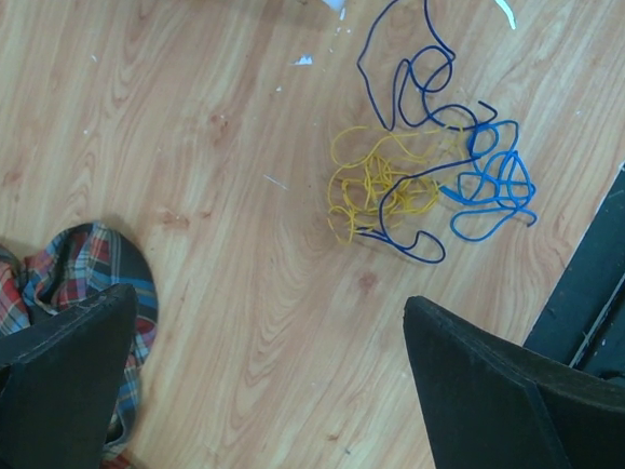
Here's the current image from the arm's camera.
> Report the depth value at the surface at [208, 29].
36.8 cm
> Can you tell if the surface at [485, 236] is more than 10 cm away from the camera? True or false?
true
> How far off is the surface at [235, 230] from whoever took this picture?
37.8 cm
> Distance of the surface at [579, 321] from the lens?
34.4 cm
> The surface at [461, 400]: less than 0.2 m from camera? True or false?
true
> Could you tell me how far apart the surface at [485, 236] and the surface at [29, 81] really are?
41.5 cm
